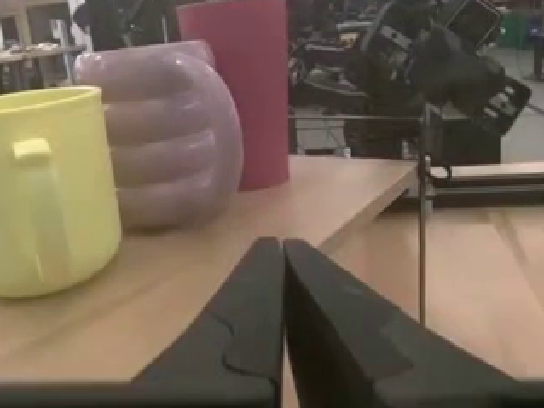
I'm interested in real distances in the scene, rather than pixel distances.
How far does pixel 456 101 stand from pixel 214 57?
11.84 inches

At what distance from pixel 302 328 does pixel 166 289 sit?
0.597ft

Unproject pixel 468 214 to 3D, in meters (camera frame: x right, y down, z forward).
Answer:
(0.241, 0.012, 0.714)

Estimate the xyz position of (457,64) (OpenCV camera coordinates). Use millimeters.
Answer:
(179, -136, 551)

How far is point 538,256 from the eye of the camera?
1.943 feet

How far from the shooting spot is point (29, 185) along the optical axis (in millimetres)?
233

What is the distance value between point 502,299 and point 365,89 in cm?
23.2

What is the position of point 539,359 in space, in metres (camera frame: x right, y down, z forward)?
(0.197, 0.114, 0.434)

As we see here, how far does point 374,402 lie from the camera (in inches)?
2.40

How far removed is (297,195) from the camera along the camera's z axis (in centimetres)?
38.3

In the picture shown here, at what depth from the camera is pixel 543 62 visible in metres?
4.43

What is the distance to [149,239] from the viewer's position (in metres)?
0.32

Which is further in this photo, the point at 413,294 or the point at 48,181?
the point at 413,294

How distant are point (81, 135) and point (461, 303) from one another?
0.39 meters

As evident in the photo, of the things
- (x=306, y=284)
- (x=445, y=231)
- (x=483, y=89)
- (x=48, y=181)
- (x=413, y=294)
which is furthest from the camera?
(x=445, y=231)

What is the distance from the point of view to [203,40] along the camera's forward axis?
0.36 m

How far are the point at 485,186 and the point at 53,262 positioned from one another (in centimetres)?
62.1

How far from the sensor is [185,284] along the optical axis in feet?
0.86

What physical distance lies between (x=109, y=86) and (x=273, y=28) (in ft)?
0.42

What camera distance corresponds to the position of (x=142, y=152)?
302 millimetres

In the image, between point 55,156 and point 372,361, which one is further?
point 55,156

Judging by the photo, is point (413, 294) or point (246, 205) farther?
point (413, 294)

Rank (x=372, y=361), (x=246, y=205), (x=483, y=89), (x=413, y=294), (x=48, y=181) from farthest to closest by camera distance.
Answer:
1. (x=483, y=89)
2. (x=413, y=294)
3. (x=246, y=205)
4. (x=48, y=181)
5. (x=372, y=361)
